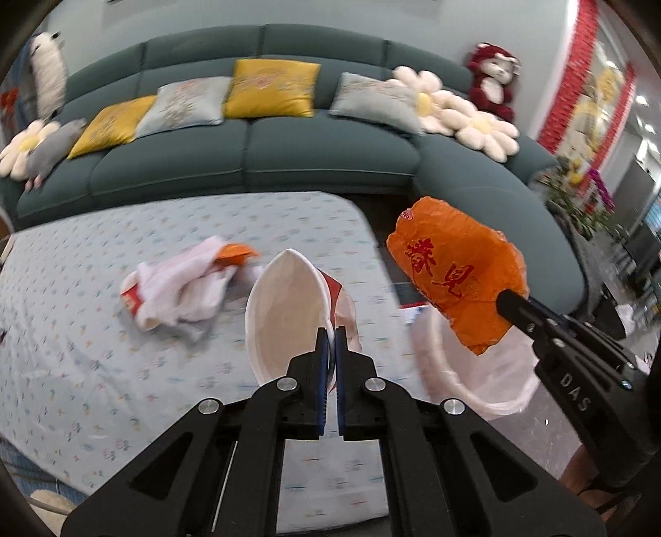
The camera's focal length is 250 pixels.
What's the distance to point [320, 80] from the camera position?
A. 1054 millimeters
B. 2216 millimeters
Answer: A
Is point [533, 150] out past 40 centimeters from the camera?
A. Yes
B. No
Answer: A
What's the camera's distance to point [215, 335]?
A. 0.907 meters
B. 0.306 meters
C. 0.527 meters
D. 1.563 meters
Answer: B
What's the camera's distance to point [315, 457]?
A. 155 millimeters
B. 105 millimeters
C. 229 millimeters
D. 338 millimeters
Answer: C
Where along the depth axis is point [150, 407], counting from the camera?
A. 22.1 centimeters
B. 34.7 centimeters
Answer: A
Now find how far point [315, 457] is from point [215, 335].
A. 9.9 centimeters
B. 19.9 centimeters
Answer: B
